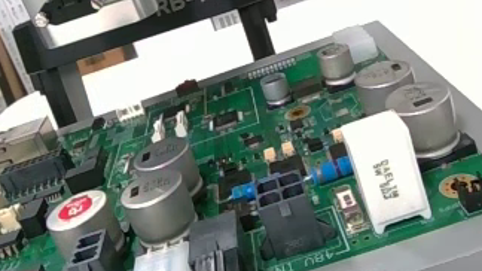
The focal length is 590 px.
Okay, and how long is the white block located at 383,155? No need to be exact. 0.03 metres
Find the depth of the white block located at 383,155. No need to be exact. 0.14 metres
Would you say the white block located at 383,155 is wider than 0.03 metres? no
